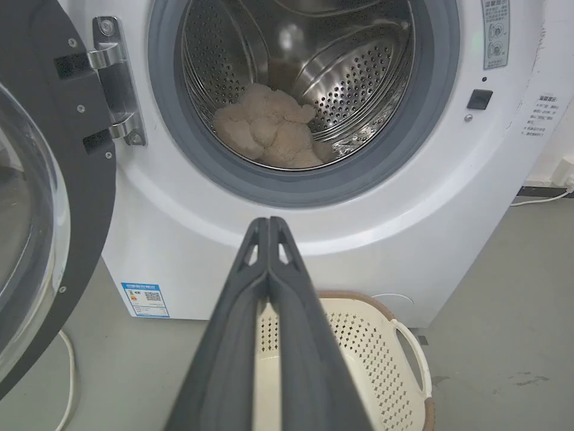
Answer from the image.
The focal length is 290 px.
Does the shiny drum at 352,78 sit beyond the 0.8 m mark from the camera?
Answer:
no
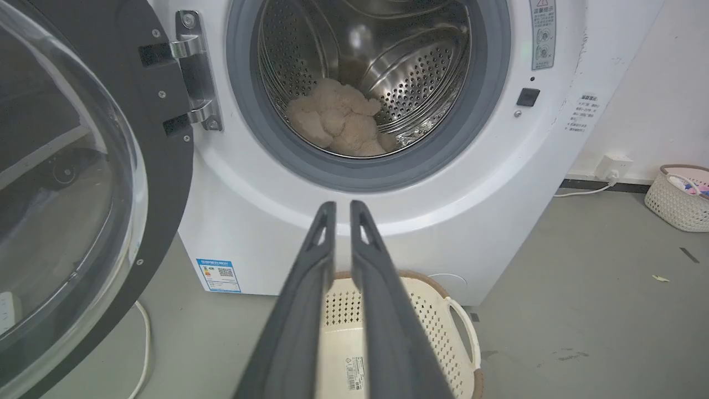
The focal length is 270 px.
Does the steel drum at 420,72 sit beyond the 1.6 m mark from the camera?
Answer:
no
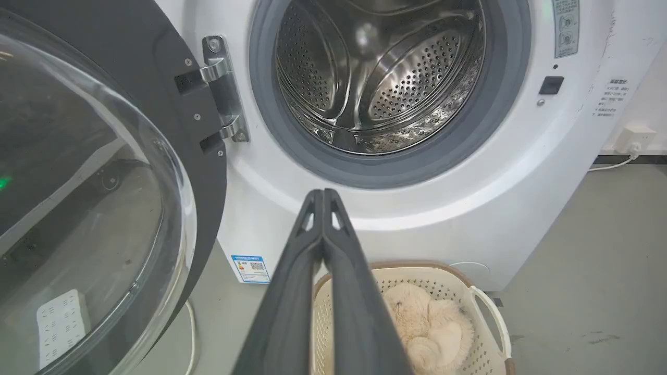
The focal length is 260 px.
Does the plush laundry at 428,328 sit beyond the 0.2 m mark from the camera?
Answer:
yes
